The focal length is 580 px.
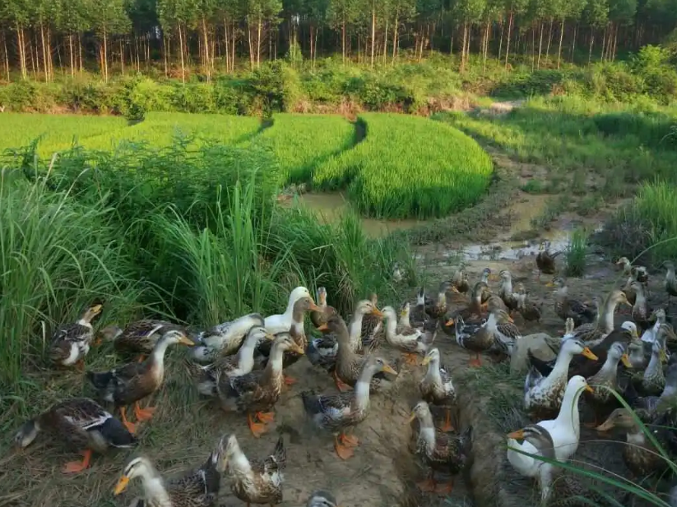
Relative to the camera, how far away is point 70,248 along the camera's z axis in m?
4.86

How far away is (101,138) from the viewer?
65.1ft

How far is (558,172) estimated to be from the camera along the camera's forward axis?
16990mm

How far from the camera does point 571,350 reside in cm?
427

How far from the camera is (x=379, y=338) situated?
18.8 feet

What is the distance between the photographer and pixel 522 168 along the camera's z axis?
17709 mm

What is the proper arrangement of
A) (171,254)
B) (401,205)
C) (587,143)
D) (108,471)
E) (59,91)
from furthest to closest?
1. (59,91)
2. (587,143)
3. (401,205)
4. (171,254)
5. (108,471)

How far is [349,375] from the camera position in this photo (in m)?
4.66

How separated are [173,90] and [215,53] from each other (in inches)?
771

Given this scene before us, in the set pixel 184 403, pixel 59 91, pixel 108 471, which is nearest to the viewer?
pixel 108 471

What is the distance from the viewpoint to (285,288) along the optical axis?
5824mm

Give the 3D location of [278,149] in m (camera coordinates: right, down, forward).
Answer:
(-1.92, -3.31, 18.56)

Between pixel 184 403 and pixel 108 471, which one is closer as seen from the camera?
pixel 108 471

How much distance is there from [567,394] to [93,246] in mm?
3859

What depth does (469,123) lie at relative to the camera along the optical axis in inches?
1016

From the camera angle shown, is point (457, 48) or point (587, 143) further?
point (457, 48)

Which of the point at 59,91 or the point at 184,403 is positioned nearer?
the point at 184,403

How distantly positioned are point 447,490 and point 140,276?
11.1 ft

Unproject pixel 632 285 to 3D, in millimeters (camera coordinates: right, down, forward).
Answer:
(3436, 375, 6859)

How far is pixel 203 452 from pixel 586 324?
13.3 ft

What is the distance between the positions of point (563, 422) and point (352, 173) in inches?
474

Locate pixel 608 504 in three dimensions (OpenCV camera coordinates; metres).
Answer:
(1.64, 1.53, 3.58)

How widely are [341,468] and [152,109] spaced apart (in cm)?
2982
